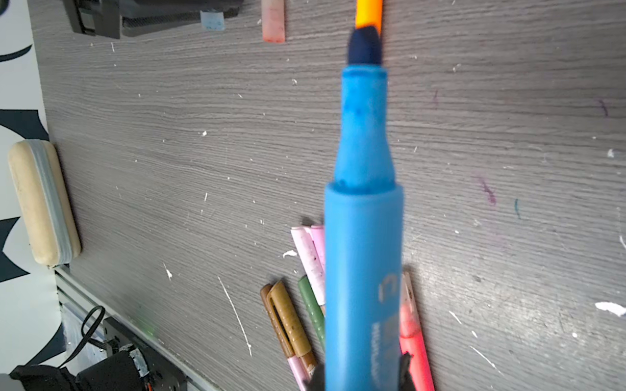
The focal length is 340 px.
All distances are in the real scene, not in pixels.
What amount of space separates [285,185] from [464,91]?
0.150 metres

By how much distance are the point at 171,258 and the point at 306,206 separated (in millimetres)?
222

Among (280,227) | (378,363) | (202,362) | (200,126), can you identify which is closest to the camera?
(378,363)

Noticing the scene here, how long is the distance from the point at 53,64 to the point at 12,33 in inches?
5.55

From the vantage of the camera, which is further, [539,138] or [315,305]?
[315,305]

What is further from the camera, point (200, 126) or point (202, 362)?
point (202, 362)

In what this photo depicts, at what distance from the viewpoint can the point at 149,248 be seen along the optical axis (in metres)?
0.444

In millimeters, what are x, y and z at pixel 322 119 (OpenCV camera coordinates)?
(8, -50, 240)

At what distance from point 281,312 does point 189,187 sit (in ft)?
0.514

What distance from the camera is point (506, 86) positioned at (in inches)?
6.26

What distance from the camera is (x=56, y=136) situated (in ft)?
1.885

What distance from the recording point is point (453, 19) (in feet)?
0.559

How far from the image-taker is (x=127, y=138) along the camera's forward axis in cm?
43.1

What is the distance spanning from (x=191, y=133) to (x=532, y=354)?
32.0cm

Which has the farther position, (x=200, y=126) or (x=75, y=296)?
(x=75, y=296)

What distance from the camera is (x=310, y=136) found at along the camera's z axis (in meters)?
0.250

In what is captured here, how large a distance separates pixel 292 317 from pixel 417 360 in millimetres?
111

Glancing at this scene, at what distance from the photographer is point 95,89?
0.459 metres

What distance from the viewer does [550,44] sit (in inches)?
5.67

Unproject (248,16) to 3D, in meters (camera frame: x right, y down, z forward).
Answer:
(-0.048, -0.128, 0.269)

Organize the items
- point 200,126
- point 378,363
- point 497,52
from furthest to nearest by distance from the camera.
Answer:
point 200,126 > point 497,52 > point 378,363

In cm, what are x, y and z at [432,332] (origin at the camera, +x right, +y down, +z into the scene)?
(7.7, 8.1, 21.1)

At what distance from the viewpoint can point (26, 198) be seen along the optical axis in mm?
562
